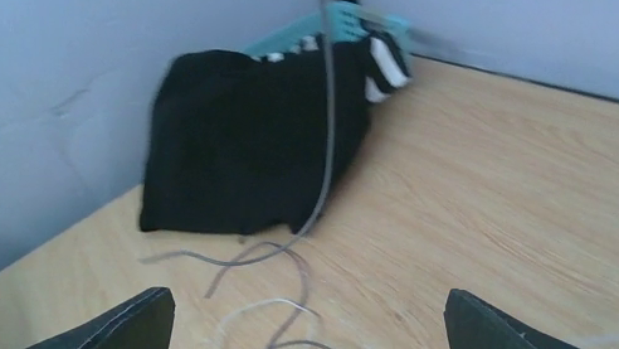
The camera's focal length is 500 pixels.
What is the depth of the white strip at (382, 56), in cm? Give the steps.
Actual size ≈ 7.3 cm
Endpoints: (371, 39), (402, 86)
Apparent size = √((402 - 371)² + (86 - 39)²) = 56 px
Depth = focal length × actual size / apparent size = 500 × 7.3 / 56 = 65.2 cm
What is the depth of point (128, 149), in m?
0.76
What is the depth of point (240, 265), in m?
0.54
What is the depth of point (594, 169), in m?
0.49
